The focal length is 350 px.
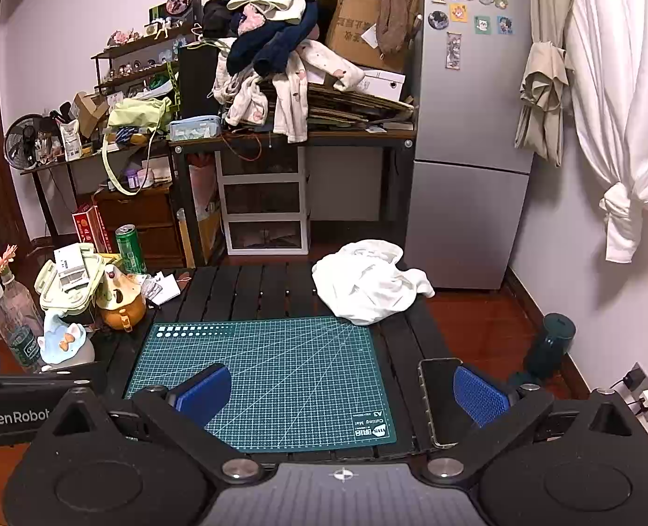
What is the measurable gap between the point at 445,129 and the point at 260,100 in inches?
26.52

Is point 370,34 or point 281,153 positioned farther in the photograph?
point 281,153

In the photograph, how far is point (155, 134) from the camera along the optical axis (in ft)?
4.591

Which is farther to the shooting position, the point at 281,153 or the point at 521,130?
the point at 281,153

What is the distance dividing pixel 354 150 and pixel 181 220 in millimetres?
951

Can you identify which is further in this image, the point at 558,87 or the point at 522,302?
the point at 522,302

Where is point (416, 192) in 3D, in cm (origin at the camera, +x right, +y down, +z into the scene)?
(35.5, -27.6, 130.4)

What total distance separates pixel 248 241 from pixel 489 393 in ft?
5.977

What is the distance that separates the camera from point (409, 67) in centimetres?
117.4

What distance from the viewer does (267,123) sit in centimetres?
119.4

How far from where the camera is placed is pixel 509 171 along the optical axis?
1.204m

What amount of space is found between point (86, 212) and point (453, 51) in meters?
1.932

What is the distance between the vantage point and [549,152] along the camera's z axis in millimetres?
980

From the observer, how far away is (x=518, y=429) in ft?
0.201

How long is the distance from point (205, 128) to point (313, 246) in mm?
916

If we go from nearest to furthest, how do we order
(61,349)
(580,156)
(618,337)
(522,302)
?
1. (61,349)
2. (618,337)
3. (580,156)
4. (522,302)

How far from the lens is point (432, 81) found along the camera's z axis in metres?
1.075

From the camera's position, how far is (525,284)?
139.5 centimetres

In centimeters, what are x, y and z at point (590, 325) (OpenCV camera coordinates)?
(92.2, 20.3, 93.4)

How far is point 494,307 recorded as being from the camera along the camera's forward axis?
4.764 ft

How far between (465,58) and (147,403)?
1324 mm

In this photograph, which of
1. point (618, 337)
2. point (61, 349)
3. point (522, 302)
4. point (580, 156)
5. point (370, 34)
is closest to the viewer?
point (61, 349)

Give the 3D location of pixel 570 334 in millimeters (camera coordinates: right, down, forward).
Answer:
(839, 235, 951)
